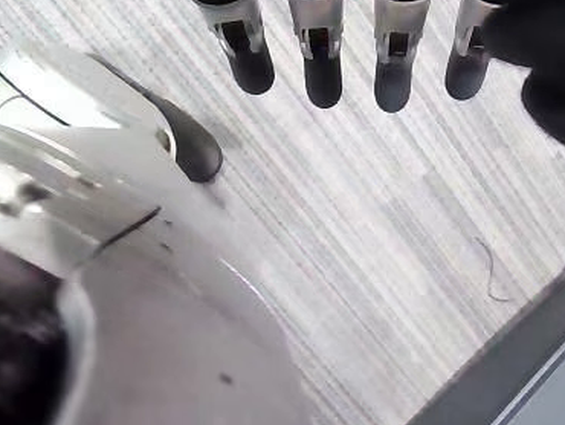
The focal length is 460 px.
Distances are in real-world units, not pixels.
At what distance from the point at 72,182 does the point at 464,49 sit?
129 millimetres

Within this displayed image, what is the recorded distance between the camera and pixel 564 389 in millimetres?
521

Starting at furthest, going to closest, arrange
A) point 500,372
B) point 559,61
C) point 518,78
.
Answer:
point 518,78, point 500,372, point 559,61

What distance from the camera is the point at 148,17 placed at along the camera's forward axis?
1.864 ft

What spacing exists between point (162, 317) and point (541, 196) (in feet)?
2.279

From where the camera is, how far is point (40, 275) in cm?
10.3

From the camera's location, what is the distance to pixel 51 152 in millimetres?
176

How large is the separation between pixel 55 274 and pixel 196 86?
0.507 meters

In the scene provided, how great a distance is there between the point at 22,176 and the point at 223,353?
7.3 centimetres

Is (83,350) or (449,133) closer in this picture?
(83,350)

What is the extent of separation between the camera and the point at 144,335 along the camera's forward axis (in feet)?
0.326

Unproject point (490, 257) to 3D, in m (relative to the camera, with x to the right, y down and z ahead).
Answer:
(0.311, 0.067, 0.650)

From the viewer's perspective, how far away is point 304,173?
60.8 cm

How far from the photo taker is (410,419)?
645mm

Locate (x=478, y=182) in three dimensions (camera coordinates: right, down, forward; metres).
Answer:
(0.288, -0.044, 0.642)

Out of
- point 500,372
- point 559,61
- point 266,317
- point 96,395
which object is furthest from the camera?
point 500,372

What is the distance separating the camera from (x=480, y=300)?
0.651m

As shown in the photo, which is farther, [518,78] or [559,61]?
[518,78]

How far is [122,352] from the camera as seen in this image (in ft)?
0.306

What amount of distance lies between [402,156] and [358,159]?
0.212 ft

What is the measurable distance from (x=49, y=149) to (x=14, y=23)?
0.457 metres

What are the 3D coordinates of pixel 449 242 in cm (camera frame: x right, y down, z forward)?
(24.2, 4.3, 64.0)

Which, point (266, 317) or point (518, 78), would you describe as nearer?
point (266, 317)
